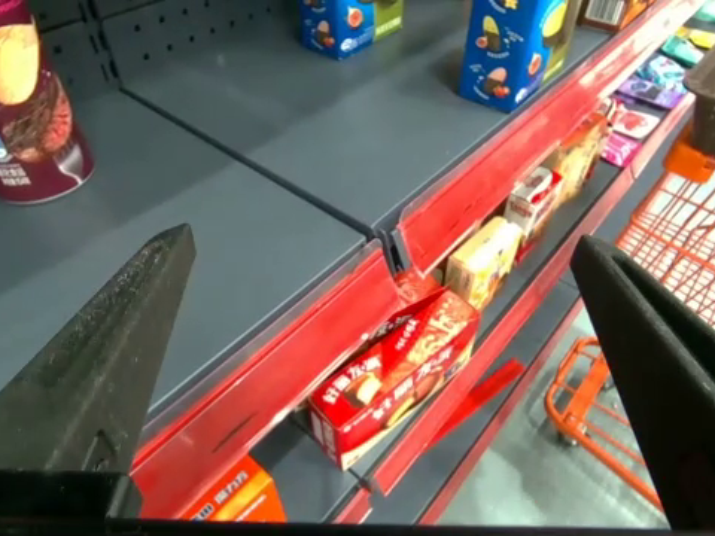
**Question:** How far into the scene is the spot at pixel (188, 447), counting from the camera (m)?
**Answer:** 0.218 metres.

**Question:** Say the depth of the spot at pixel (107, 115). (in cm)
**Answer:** 37.4 centimetres.

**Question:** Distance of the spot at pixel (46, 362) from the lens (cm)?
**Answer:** 8.0 centimetres.

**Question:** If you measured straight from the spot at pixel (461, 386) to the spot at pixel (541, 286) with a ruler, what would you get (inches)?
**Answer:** 9.4 inches.

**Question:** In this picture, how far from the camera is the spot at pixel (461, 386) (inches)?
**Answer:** 28.1 inches.

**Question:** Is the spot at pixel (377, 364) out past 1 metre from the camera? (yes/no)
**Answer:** No.

